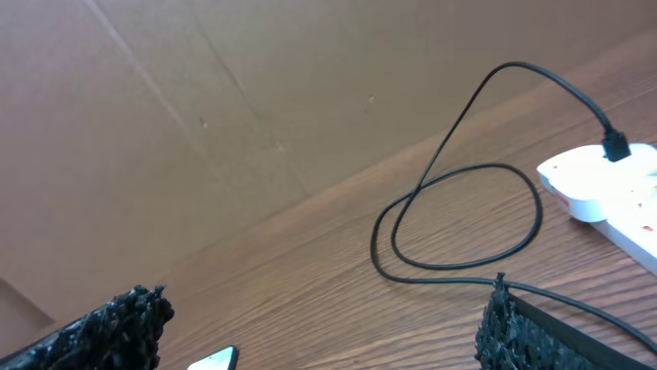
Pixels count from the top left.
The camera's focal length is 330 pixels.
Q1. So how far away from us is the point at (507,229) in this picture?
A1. Approx. 33.5 cm.

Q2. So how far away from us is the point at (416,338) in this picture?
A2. Approx. 28.9 cm.

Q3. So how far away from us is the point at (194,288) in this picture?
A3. Approx. 60.5 cm.

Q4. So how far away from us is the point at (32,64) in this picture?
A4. Approx. 59.5 cm.

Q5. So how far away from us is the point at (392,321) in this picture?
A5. Approx. 31.7 cm.

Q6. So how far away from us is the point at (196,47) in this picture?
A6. Approx. 56.6 cm.

